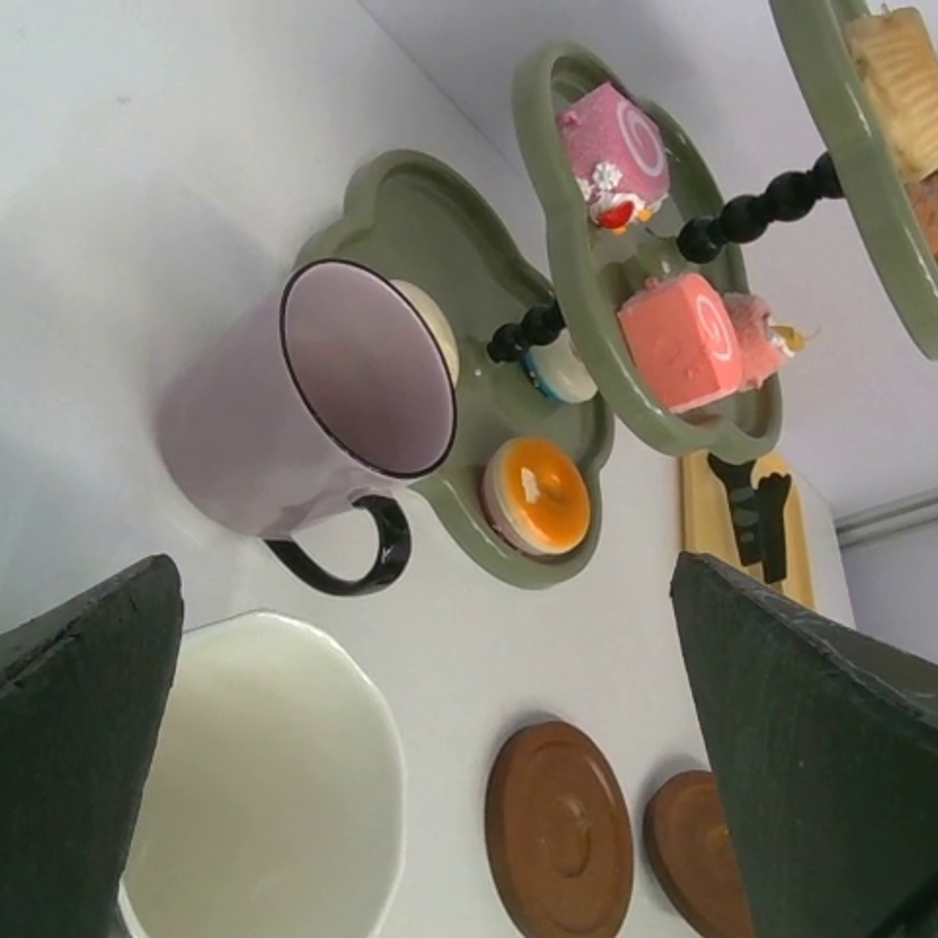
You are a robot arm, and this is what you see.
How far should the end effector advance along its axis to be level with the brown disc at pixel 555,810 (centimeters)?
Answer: 5.4 cm
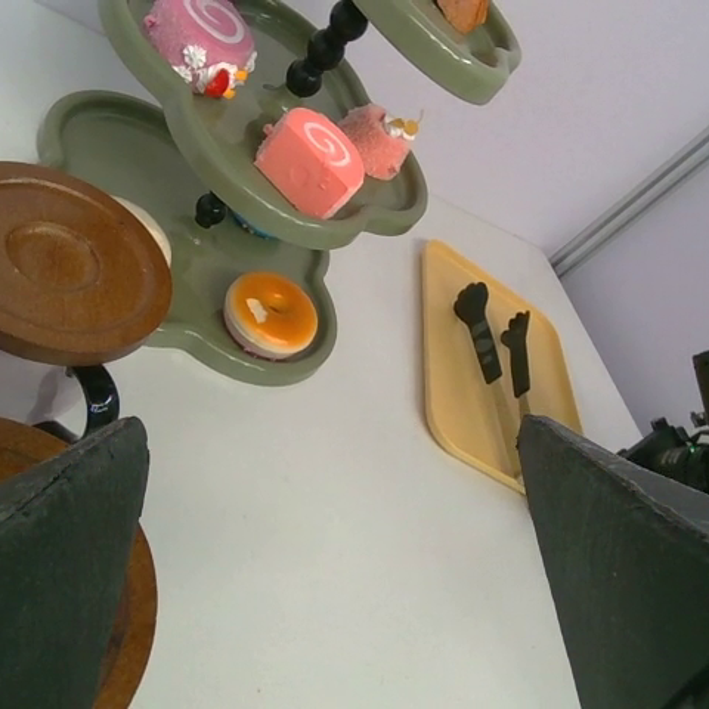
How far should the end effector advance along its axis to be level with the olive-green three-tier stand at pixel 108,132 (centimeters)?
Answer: 37.6 cm
